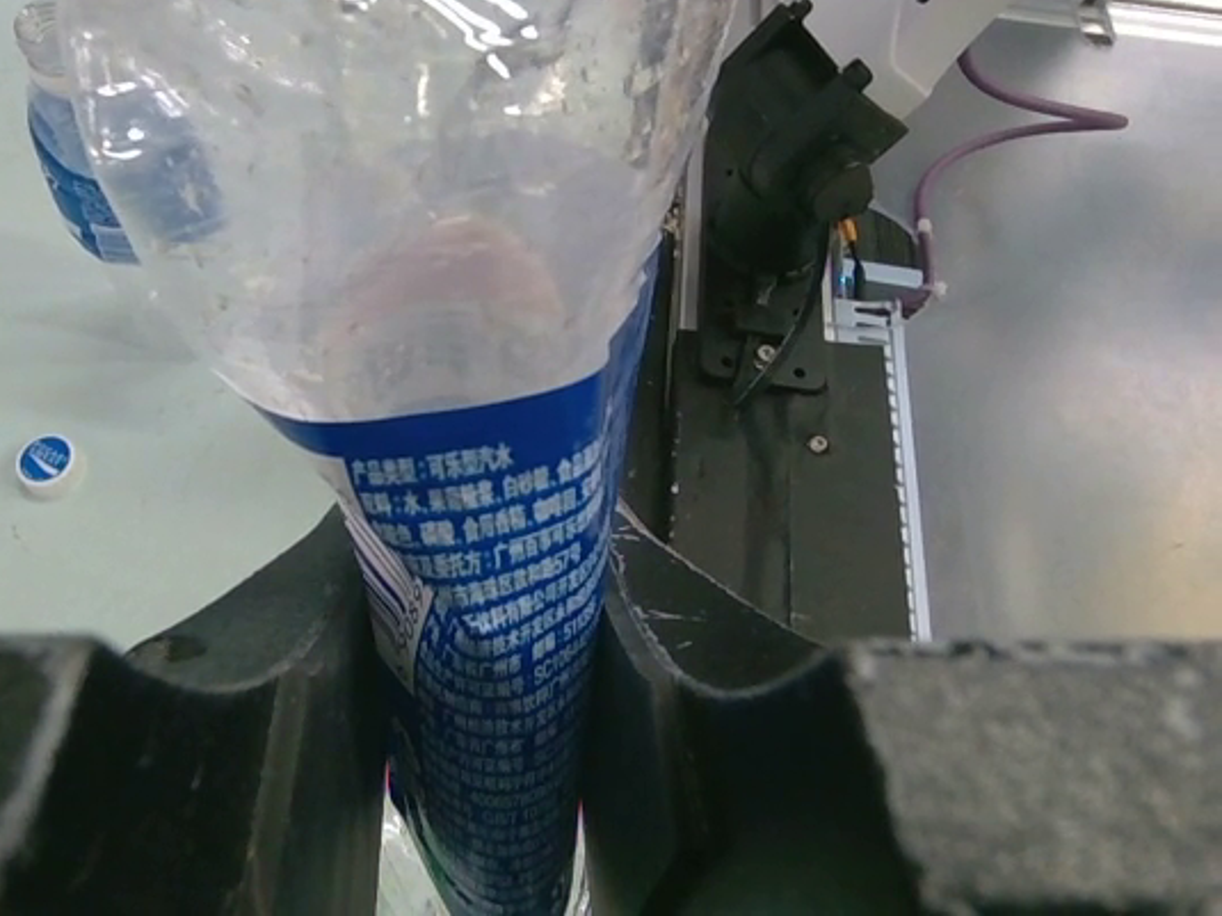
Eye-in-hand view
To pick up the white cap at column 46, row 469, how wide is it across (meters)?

around 0.031m

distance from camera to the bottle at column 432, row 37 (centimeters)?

around 7.7cm

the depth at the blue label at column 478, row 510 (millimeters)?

around 78mm

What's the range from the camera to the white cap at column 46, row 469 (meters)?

around 0.445m

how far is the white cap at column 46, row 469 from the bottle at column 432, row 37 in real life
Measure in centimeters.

around 43.6cm

